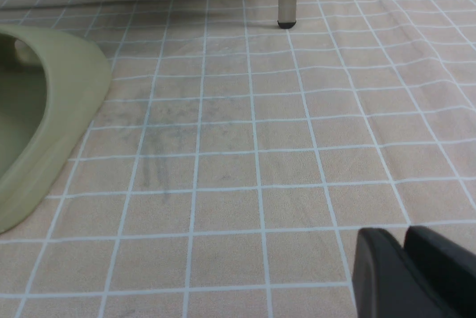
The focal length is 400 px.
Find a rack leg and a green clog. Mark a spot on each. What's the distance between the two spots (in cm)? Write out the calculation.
Rack leg: at (286, 12), depth ~ 47.5 cm
Green clog: at (6, 131), depth ~ 33.6 cm
Gap in the image plane ~ 29.2 cm
Depth gap = 47.5 - 33.6 = 13.9 cm
Distance = sqrt(gap in the image plane**2 + depth gap**2) = sqrt(29.2**2 + 13.9**2) = 32.3 cm
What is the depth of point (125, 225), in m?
0.285
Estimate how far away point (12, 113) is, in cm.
34.5
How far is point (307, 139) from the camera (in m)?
0.335
